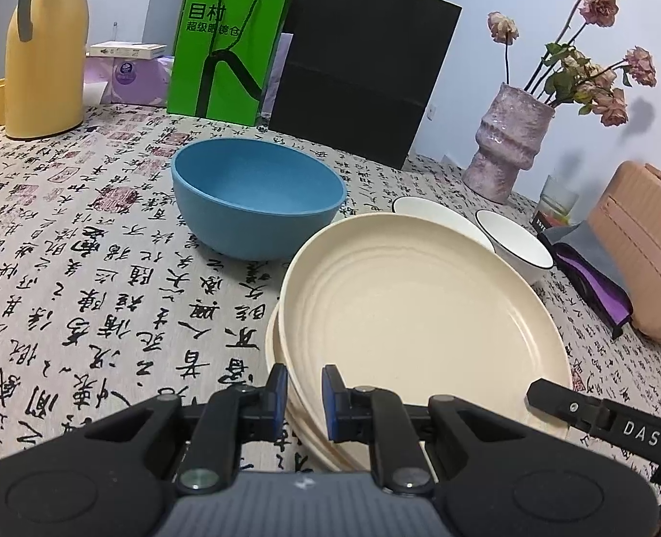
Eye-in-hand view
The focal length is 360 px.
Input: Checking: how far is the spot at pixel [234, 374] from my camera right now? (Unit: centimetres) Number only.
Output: 22.2
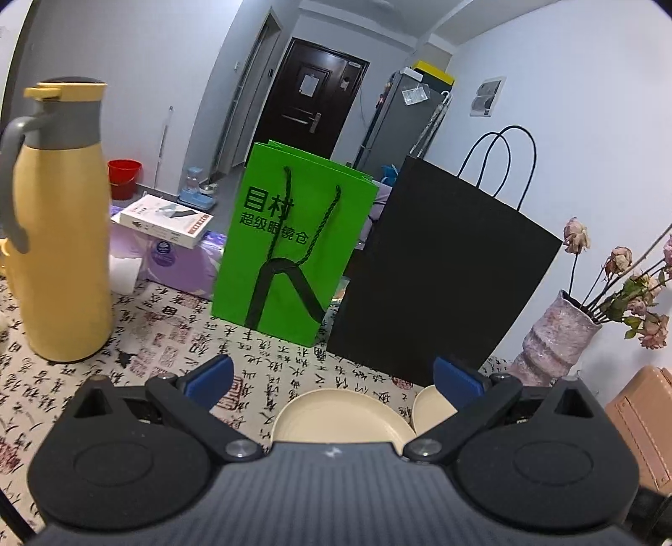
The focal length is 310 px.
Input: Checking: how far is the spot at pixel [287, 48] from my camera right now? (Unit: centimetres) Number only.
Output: 377.9
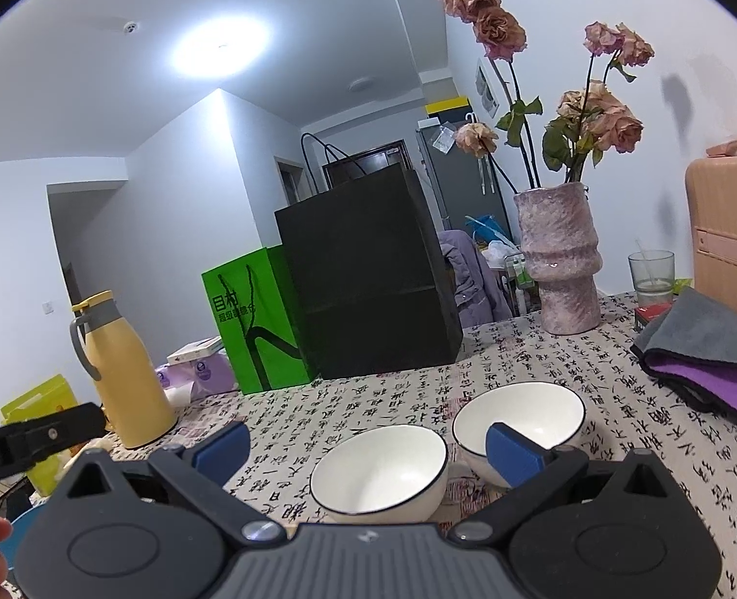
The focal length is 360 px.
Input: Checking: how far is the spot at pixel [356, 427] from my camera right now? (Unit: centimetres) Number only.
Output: 47.6
